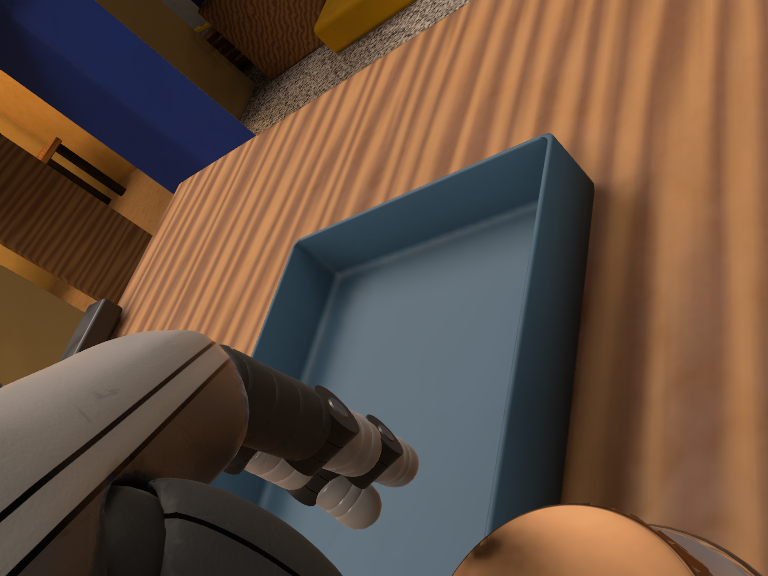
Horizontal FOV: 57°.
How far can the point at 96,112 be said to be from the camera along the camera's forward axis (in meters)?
2.521

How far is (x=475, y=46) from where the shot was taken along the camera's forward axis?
649 millimetres

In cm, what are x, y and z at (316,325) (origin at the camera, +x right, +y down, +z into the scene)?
(-5.3, 3.0, 56.1)

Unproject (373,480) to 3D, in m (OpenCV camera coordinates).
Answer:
(-0.003, 0.052, 0.193)

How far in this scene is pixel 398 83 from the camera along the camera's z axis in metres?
0.724

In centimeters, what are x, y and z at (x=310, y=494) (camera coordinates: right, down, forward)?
(-2.1, 5.8, 20.1)

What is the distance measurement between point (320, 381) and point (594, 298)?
219mm

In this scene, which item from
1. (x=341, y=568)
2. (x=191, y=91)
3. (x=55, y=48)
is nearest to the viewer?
(x=341, y=568)

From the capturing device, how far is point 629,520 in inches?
6.90

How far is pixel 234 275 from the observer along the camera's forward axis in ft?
2.453

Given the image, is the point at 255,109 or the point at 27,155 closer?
the point at 27,155

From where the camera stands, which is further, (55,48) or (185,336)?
(55,48)

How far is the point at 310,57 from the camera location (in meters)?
3.886

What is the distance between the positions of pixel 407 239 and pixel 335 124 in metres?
0.301

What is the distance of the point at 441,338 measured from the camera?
0.452m

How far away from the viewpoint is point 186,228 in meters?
0.947

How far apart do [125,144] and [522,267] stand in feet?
8.164

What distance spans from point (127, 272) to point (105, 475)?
11.660ft

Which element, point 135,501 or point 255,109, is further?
point 255,109

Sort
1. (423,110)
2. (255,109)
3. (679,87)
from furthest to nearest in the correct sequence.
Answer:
(255,109)
(423,110)
(679,87)

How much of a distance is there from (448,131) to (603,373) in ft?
0.997

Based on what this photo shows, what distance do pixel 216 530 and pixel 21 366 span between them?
3307 millimetres

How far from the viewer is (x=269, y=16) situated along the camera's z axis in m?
3.750
